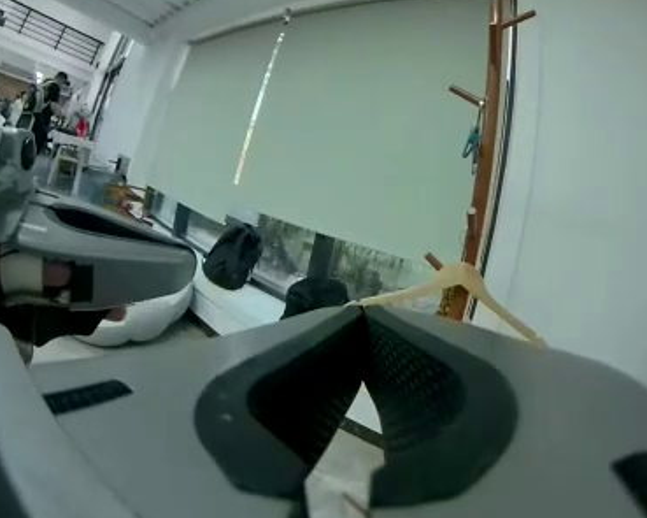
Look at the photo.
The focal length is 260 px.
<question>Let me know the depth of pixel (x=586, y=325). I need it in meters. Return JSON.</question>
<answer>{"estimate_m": 0.747}</answer>
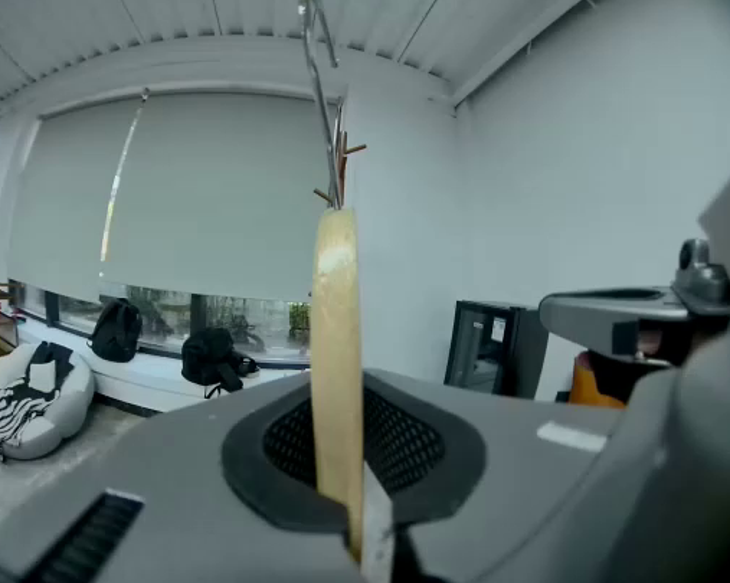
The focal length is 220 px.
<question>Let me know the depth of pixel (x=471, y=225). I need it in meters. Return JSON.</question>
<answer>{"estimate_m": 1.543}</answer>
